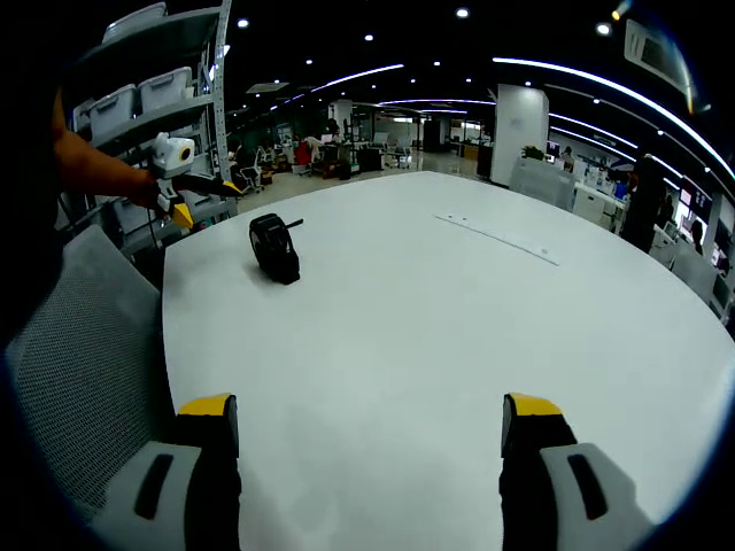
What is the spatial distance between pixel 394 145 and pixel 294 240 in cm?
593.1

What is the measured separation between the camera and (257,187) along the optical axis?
3.912 m

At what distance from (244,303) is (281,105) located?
23.357 ft

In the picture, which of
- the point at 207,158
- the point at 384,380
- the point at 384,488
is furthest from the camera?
the point at 207,158

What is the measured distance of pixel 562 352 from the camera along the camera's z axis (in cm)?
20.5

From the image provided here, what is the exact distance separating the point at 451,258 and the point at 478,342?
175 millimetres

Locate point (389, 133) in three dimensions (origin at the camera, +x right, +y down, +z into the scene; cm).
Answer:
(48.0, -377.8, 522.6)

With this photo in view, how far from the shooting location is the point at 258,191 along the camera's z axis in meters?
3.884

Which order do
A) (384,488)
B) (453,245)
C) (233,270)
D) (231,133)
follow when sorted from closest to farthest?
(384,488) → (233,270) → (453,245) → (231,133)

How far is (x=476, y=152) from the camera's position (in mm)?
5036

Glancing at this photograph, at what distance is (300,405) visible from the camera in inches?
7.11

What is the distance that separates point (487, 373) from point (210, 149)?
1585 mm

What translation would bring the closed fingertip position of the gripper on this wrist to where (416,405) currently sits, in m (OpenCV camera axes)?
(0.034, 0.039, 0.055)

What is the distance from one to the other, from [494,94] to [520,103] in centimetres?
72.2

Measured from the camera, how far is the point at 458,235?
0.448m

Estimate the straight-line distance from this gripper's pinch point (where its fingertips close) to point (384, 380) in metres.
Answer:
0.081

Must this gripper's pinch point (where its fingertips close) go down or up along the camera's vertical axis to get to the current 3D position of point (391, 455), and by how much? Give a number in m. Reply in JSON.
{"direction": "down", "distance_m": 0.064}

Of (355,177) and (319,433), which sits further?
(355,177)

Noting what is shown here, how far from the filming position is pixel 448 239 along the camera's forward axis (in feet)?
1.426

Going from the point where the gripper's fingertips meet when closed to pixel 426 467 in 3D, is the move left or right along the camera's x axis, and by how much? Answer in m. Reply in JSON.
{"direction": "right", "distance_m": 0.036}

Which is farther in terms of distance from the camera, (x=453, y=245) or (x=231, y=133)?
(x=231, y=133)

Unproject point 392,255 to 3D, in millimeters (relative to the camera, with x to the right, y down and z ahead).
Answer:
(34, -46, 386)

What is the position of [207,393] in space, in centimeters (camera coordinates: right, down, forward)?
(-15.9, 10.6, 18.0)

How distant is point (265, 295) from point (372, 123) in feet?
20.933

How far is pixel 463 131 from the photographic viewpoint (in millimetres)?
4992

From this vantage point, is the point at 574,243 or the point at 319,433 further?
the point at 574,243

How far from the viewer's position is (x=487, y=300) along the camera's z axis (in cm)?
28.8
